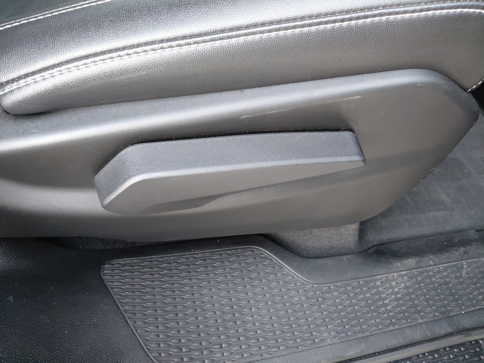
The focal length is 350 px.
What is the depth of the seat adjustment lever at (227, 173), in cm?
28.8
